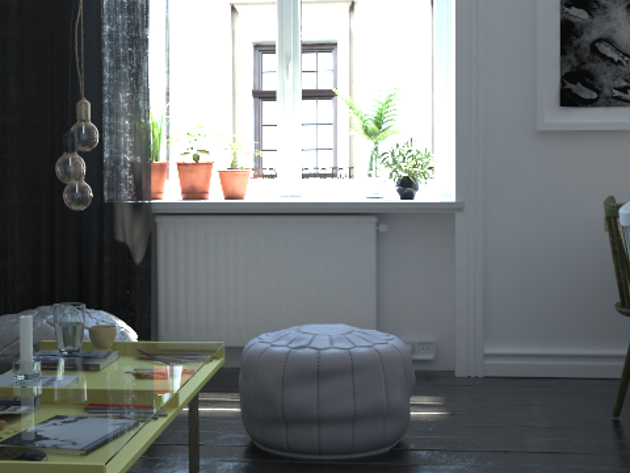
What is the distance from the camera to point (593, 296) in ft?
16.6

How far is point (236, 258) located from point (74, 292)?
74cm

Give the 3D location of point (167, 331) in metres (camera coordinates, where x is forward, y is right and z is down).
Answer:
(5.26, -0.67, 0.43)

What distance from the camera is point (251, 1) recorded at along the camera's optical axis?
557cm

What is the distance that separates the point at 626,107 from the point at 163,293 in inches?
86.7

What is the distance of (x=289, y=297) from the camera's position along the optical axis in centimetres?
520

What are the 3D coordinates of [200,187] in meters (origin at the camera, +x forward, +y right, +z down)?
(5.36, -0.53, -0.23)

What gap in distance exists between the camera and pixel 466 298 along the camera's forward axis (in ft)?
16.7

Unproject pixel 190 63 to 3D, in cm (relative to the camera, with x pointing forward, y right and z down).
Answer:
(562, -61, -85)

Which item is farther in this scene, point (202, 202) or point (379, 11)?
point (379, 11)

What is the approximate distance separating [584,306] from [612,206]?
3.67 ft

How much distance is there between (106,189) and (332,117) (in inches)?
46.4

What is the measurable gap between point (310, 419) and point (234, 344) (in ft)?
5.00

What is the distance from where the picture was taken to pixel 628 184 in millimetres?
5005

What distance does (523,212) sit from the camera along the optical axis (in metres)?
5.06

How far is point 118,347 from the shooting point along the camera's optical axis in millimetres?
9355

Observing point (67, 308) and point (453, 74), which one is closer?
point (67, 308)

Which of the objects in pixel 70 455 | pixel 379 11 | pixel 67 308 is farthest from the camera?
pixel 70 455

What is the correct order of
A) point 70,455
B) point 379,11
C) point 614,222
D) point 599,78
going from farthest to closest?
point 70,455
point 379,11
point 599,78
point 614,222

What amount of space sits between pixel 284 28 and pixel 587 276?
1847 millimetres

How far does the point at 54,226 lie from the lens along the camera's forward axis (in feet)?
16.7

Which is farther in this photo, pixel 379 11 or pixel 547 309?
pixel 379 11

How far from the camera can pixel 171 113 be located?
5.65 m
